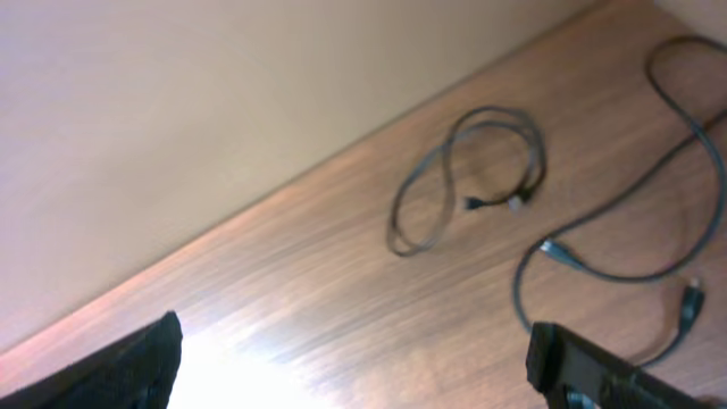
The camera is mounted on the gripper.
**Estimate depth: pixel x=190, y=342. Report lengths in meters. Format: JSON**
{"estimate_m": 0.511}

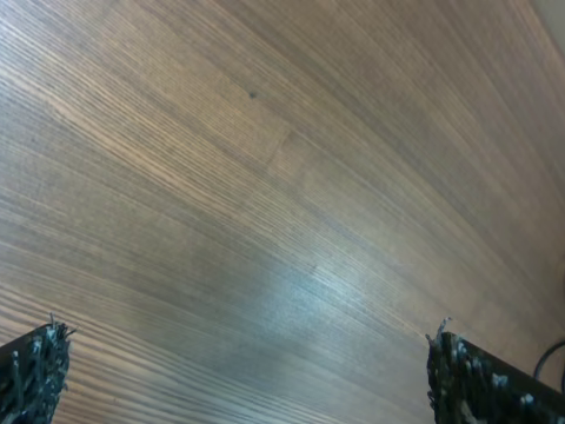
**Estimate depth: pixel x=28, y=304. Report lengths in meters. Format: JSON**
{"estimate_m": 0.266}

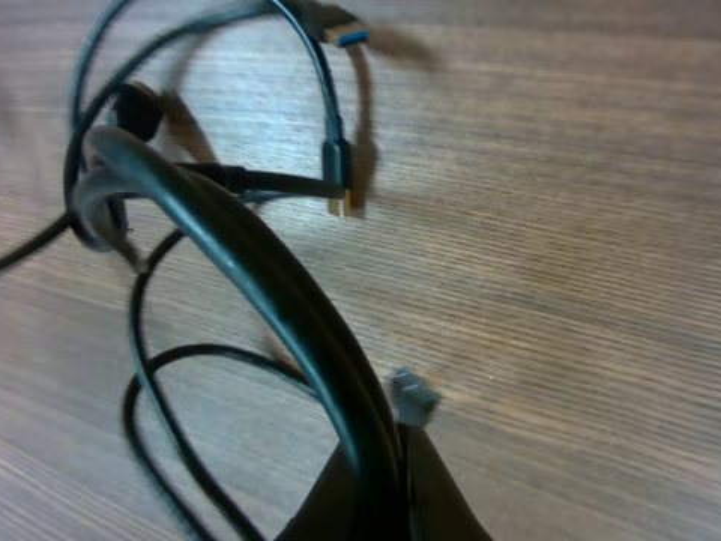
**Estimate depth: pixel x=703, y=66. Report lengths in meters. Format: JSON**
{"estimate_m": 0.151}

